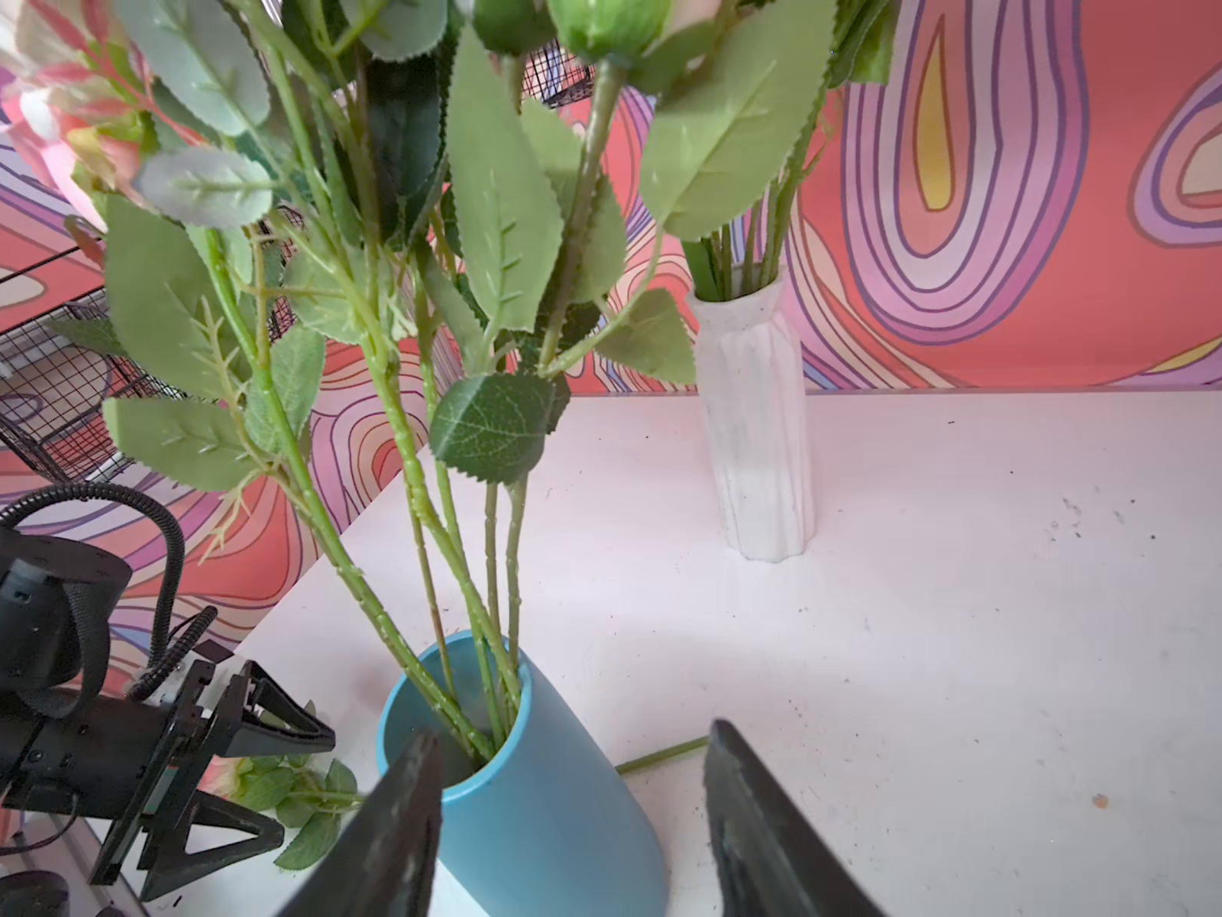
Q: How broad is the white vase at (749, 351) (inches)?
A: My estimate is 3 inches.
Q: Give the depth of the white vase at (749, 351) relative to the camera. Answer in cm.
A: Around 37 centimeters.
